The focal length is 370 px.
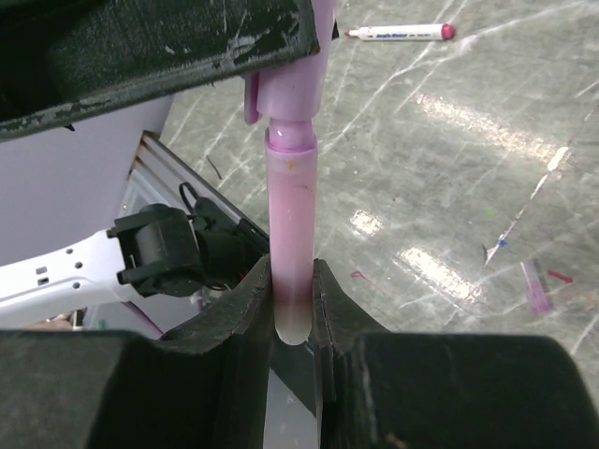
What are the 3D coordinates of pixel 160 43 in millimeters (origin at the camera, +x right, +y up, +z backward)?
(-31, 38, -77)

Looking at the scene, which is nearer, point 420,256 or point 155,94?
point 155,94

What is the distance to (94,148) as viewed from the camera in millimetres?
570

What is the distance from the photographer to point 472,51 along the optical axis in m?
0.314

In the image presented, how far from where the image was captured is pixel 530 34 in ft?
0.945

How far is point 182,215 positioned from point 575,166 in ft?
1.132

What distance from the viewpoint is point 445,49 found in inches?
12.88

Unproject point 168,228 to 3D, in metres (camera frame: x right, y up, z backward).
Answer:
(-0.135, -0.006, -0.357)

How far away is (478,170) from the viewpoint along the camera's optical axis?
30.7 centimetres

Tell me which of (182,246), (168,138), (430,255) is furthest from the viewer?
(168,138)

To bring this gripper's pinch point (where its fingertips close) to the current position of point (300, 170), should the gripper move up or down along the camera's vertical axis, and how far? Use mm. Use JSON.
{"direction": "up", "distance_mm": 32}

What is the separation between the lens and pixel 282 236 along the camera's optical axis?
0.109m

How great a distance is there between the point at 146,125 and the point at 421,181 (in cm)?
47.9

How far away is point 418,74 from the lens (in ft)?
1.120

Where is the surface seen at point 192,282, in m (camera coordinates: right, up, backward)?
(-0.114, -0.060, -0.367)

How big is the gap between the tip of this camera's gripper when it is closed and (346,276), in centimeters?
23.6

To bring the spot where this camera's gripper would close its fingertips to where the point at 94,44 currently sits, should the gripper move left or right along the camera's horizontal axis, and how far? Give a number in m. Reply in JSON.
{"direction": "left", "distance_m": 0.039}

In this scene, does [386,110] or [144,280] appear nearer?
[144,280]

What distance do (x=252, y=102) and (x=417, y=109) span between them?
0.931 ft

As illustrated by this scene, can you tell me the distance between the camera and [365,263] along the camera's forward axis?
1.200 ft

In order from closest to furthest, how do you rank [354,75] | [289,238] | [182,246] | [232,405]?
[232,405] < [289,238] < [182,246] < [354,75]

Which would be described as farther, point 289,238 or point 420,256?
point 420,256

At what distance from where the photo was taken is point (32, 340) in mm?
34

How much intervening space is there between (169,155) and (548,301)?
1.713 feet

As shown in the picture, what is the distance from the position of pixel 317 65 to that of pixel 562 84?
0.907 ft

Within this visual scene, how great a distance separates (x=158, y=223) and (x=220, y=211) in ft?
0.451

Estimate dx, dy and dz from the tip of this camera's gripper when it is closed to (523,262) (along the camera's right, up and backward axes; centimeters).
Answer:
(17.4, -1.3, -13.5)
